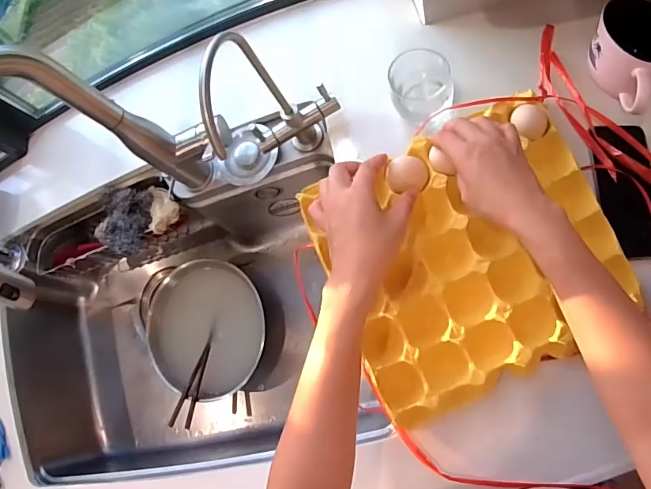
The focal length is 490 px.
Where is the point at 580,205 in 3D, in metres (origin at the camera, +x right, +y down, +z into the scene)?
(0.265, -0.044, 0.458)

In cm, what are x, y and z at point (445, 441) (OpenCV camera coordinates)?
(12.4, 20.9, 47.6)

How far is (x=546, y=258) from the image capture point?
0.370 meters

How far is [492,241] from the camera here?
506 mm

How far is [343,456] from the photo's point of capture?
0.393m

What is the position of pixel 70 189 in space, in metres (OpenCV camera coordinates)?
(-0.470, -0.104, 0.798)

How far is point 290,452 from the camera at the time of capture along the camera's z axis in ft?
1.246

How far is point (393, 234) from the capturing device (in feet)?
1.447

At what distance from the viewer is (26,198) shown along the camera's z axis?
2.428ft

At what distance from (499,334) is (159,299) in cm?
55.5

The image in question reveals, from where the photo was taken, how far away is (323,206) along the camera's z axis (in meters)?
0.477

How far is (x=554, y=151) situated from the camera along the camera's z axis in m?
0.478

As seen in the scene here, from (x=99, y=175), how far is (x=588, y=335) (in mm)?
805

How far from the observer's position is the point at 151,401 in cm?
82.5
